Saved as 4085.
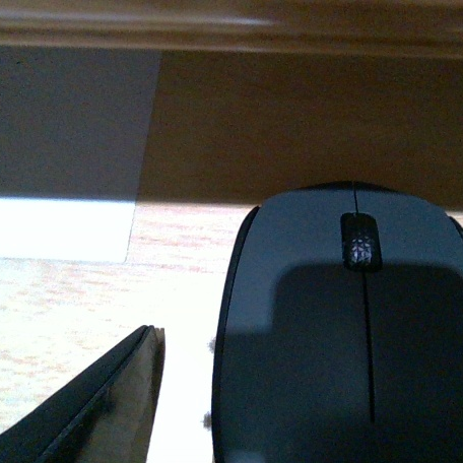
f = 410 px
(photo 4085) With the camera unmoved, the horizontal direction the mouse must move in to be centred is left.
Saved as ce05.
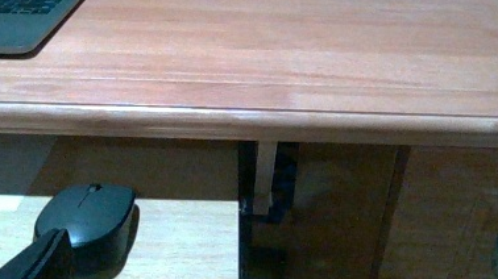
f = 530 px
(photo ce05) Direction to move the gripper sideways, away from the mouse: right.
